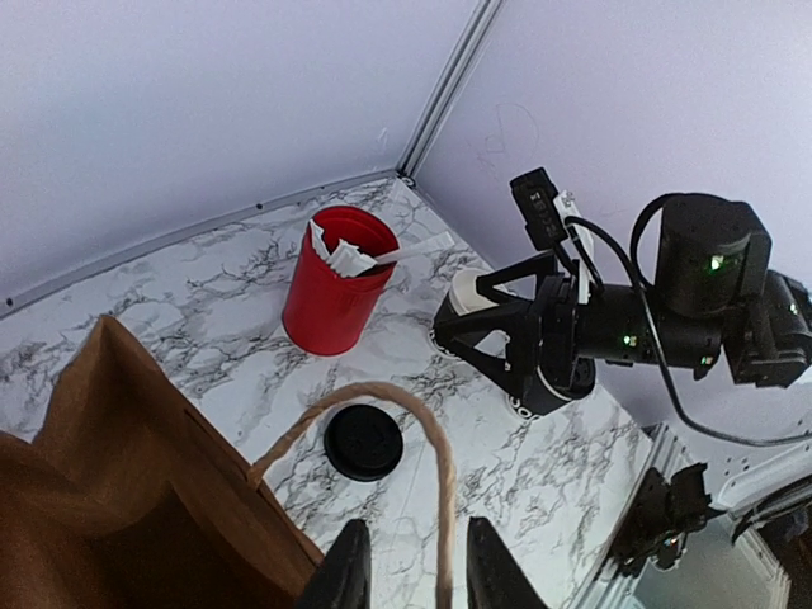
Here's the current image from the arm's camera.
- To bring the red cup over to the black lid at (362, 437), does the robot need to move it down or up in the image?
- down
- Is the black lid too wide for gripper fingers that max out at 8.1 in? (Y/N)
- N
